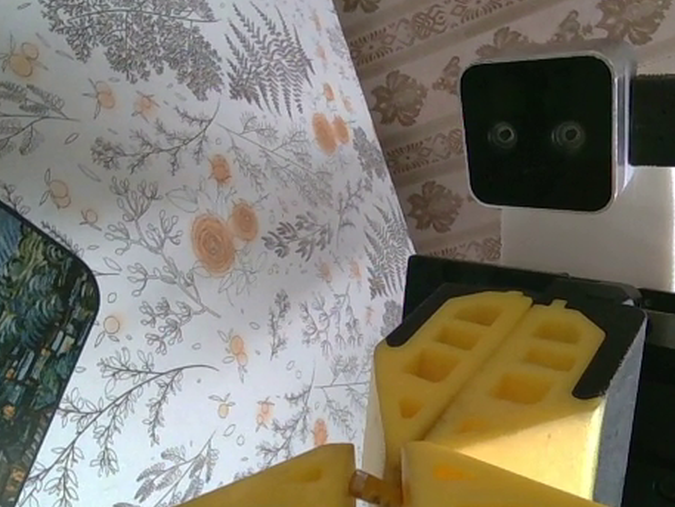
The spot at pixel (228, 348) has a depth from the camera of 358 mm.
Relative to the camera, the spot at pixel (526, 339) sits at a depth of 125 mm.
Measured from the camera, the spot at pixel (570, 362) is 115 mm away.
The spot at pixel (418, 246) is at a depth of 746 mm.
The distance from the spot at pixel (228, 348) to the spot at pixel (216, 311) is 24 mm.
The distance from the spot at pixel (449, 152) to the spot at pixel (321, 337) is 337 mm.
